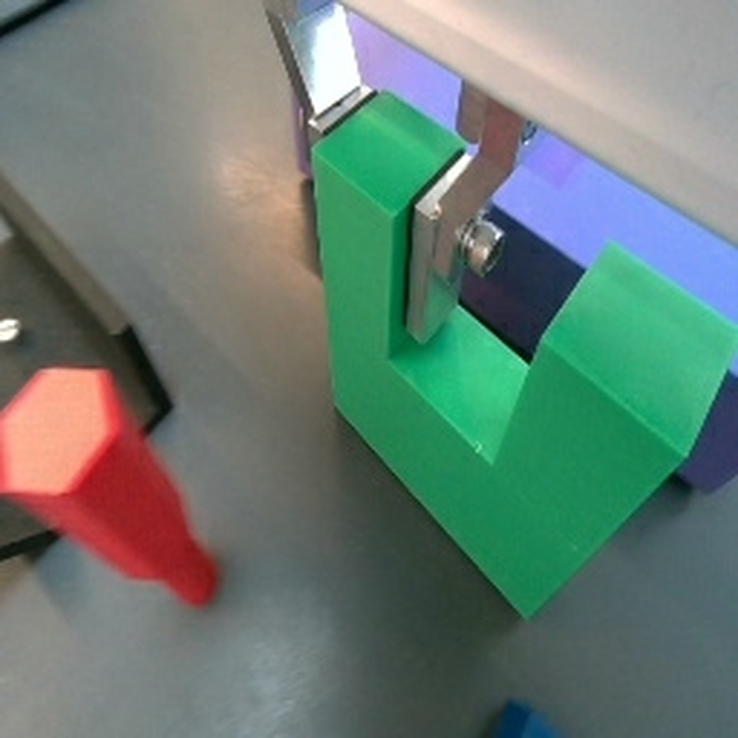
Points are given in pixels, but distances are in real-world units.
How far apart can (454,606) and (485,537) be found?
2.7cm

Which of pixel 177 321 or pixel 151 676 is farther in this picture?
pixel 177 321

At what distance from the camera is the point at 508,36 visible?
0.224 feet

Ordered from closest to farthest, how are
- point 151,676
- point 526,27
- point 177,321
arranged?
1. point 526,27
2. point 151,676
3. point 177,321

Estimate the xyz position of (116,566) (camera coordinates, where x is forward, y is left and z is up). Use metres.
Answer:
(0.118, 0.065, -0.039)

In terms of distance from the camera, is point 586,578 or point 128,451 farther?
point 586,578

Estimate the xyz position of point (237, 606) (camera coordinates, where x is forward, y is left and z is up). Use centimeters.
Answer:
(16.7, 4.6, -6.7)

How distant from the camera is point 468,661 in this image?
16.2 cm

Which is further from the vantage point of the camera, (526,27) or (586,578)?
(586,578)

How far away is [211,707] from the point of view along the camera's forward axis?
0.506 feet

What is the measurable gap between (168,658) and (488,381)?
0.439ft

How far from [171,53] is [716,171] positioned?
33.8 centimetres

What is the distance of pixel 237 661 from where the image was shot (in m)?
0.160

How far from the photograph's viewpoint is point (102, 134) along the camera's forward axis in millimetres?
272

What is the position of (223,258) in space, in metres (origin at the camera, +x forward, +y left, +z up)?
(0.235, 0.072, 0.043)

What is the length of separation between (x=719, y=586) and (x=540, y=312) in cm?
10.5

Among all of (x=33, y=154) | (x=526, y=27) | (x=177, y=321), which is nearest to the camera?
(x=526, y=27)

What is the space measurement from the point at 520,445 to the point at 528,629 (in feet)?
0.249

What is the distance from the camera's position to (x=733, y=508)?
187mm

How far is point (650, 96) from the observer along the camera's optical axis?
0.192 ft

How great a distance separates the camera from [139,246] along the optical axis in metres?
0.237

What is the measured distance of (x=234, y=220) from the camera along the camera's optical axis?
24.6cm

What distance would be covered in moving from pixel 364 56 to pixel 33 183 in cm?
19.5
